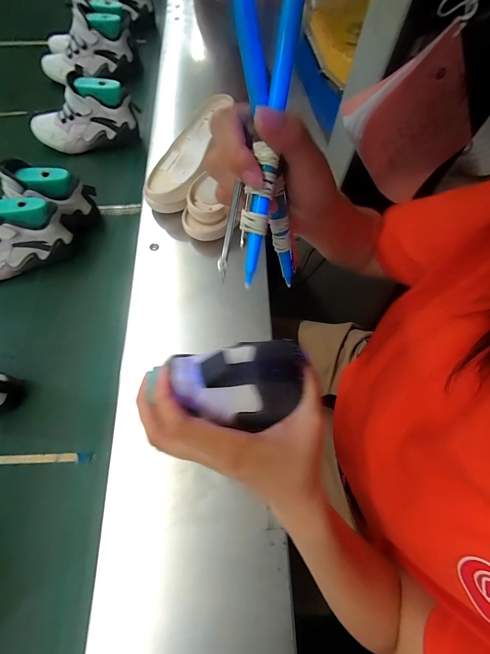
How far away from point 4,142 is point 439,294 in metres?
0.845

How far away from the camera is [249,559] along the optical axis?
13.54 inches

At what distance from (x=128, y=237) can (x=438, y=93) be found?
1.786 ft

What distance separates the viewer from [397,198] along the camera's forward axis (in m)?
0.438

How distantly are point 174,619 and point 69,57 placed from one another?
42.29 inches

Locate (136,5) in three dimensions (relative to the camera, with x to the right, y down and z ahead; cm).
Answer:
(-27.4, -81.1, 70.3)

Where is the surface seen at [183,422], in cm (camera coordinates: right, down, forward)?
(-3.8, 5.9, 17.2)

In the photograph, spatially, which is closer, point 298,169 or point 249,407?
point 298,169

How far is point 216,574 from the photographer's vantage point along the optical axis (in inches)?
13.32

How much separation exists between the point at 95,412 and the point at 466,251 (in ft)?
1.798

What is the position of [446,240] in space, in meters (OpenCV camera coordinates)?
(0.200, -0.086, 0.276)

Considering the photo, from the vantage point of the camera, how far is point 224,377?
0.187 metres

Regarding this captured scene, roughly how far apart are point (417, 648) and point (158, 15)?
4.218 feet

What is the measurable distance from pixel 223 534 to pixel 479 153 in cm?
101.1

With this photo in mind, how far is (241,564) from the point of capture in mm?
342

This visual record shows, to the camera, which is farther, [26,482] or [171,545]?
[26,482]

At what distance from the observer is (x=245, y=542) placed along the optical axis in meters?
0.354

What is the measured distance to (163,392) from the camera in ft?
0.557

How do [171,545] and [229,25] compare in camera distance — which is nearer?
[171,545]

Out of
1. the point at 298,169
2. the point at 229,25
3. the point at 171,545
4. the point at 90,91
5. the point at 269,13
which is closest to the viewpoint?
the point at 298,169

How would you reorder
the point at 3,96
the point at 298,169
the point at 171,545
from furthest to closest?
the point at 3,96, the point at 171,545, the point at 298,169

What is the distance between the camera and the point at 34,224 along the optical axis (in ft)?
1.485

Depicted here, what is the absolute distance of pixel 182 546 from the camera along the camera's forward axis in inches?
13.69
